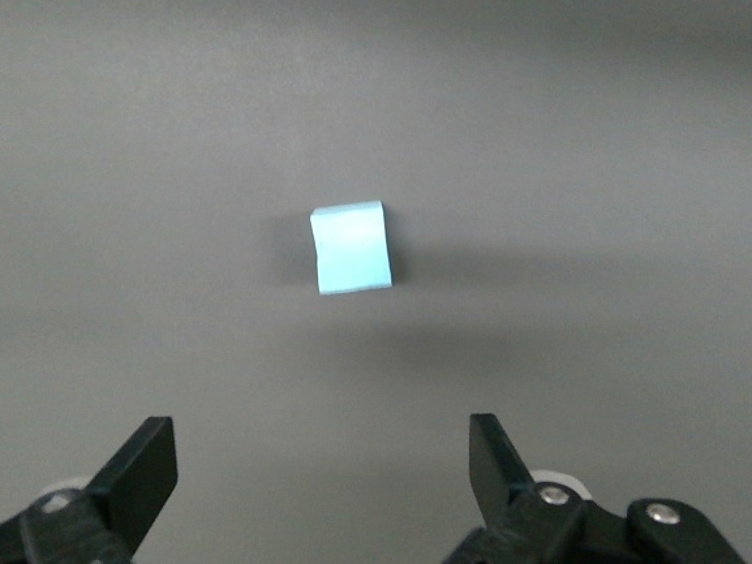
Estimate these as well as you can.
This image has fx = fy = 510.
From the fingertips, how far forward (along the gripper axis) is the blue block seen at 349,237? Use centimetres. Approximately 24 centimetres.
